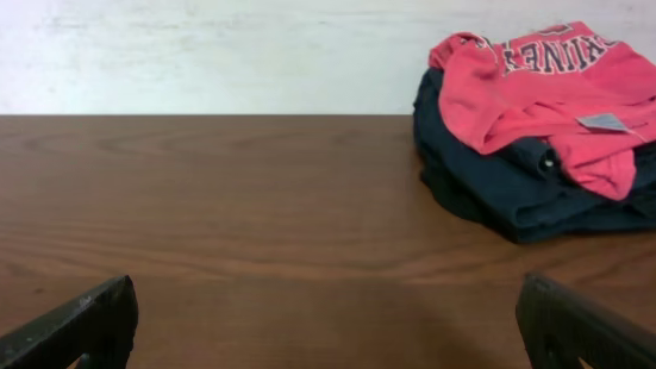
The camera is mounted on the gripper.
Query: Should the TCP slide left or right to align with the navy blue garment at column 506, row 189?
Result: Right.
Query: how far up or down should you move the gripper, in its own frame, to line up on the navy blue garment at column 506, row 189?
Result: Down by 3.5 inches.
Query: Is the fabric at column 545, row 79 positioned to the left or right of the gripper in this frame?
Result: Right.
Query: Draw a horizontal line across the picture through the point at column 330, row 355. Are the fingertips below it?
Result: No.
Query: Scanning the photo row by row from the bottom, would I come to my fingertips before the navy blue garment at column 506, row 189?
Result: Yes.
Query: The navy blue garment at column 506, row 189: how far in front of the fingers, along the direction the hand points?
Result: 8.9 inches.
